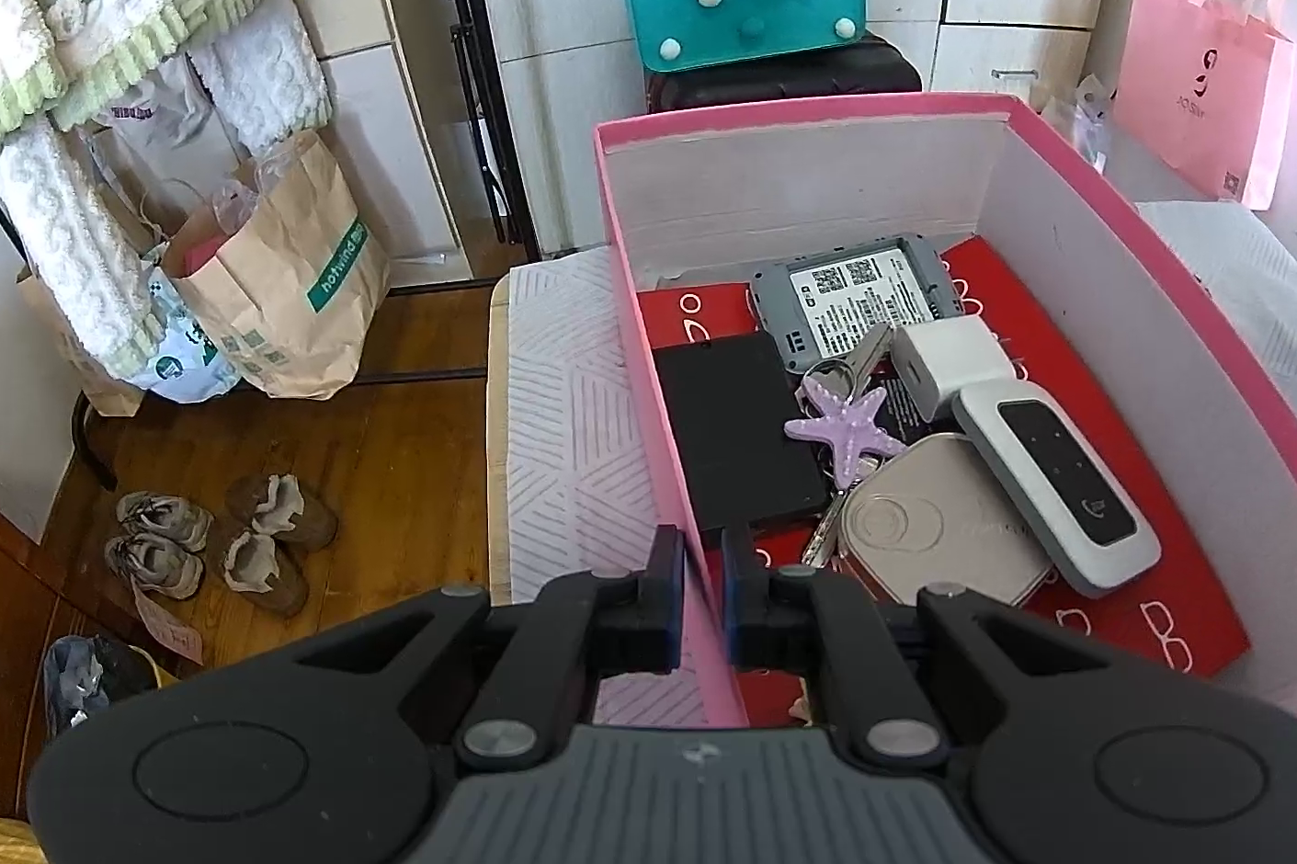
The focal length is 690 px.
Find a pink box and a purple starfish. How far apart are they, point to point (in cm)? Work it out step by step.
Pink box: pixel (714, 192), depth ~ 30.5 cm
Purple starfish: pixel (847, 424), depth ~ 26.9 cm
Gap in the image plane ~ 11.5 cm
Depth gap = 30.5 - 26.9 = 3.6 cm
Total distance = sqrt(gap in the image plane**2 + depth gap**2) = sqrt(11.5**2 + 3.6**2) = 12.1 cm
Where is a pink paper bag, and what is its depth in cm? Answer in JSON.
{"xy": [1204, 92], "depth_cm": 72.9}
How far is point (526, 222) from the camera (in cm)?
118.0
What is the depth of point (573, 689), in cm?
6.9
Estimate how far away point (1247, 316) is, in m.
0.352
